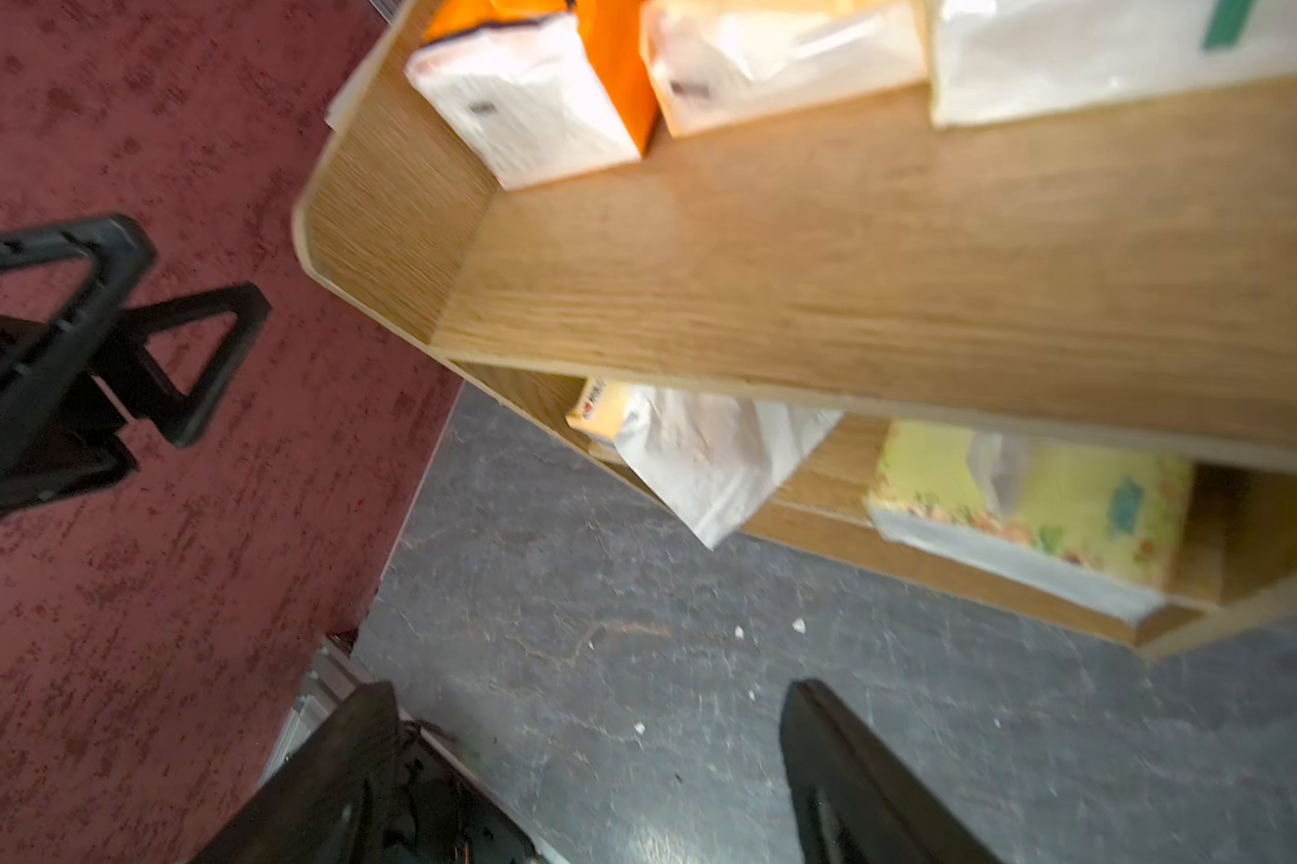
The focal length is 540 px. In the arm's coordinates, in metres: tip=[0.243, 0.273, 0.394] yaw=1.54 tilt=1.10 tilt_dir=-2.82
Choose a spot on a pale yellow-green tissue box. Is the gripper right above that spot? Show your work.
Pale yellow-green tissue box: pixel (1060, 515)
Where the gripper would land: (898, 745)
Error right in the image ≈ 0.097 m
Error up in the image ≈ 0.063 m
Image right, in the arm's axes = (cos(yaw), sin(yaw)) = (cos(1.54), sin(1.54)) = (0.031, 1.000)
Image up, in the arm's axes = (-sin(yaw), cos(yaw)) = (-1.000, 0.031)
Move = error right × image right + error up × image up = 0.097 × (0.031, 1.000) + 0.063 × (-1.000, 0.031) = (-0.060, 0.099) m
New position = tip + move = (0.243, 0.273) + (-0.060, 0.099) = (0.183, 0.372) m
Distance to move = √((-0.060)² + 0.099²) = 0.116 m
Lined up (within 0.02 m)? 0.116 ≥ 0.02, so no
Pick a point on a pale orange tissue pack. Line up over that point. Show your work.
Pale orange tissue pack: pixel (528, 65)
Where the gripper would land: (898, 745)
Error right in the image ≈ -0.024 m
Error up in the image ≈ 0.206 m
Image right, in the arm's axes = (cos(yaw), sin(yaw)) = (cos(1.54), sin(1.54)) = (0.031, 1.000)
Image up, in the arm's axes = (-sin(yaw), cos(yaw)) = (-1.000, 0.031)
Move = error right × image right + error up × image up = -0.024 × (0.031, 1.000) + 0.206 × (-1.000, 0.031) = (-0.207, -0.018) m
New position = tip + move = (0.243, 0.273) + (-0.207, -0.018) = (0.036, 0.255) m
Distance to move = √((-0.207)² + (-0.018)²) = 0.208 m
Lined up before the move (within 0.02 m)? 0.208 ≥ 0.02, so no
